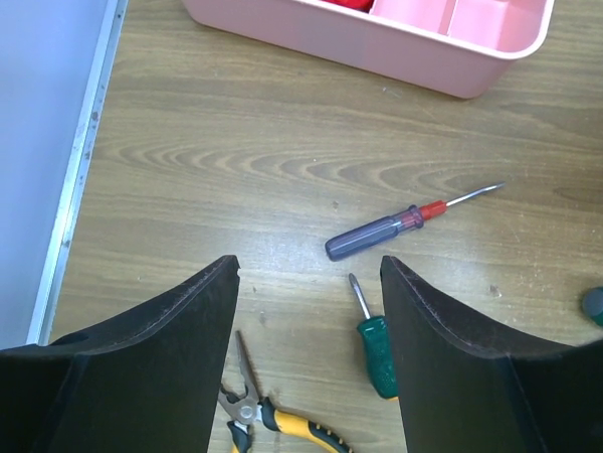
After a quarter turn clockwise of the image, which of the short green screwdriver at (377, 352) or the purple screwdriver at (372, 234) lies closer to the left edge?
The short green screwdriver.

To extend this photo's scene beyond the purple screwdriver at (372, 234), continuing away from the gripper, should I add canvas on the right or left edge?
Right.

If fog creeps into the image from the top edge, which of the short green screwdriver at (377, 352) or the purple screwdriver at (372, 234) is swallowed first?
The purple screwdriver.

